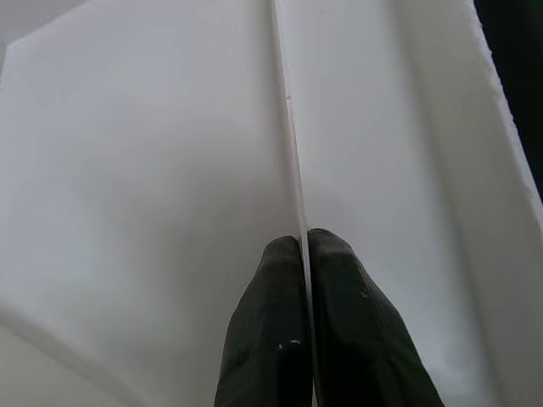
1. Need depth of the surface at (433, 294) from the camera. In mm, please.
About 100mm
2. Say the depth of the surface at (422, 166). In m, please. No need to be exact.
About 0.11m
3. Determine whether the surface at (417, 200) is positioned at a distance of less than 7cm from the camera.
No
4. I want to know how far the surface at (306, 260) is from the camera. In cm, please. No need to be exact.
About 8cm
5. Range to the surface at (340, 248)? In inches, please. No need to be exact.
About 3in
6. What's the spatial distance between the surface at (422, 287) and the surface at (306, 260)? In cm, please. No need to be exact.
About 4cm
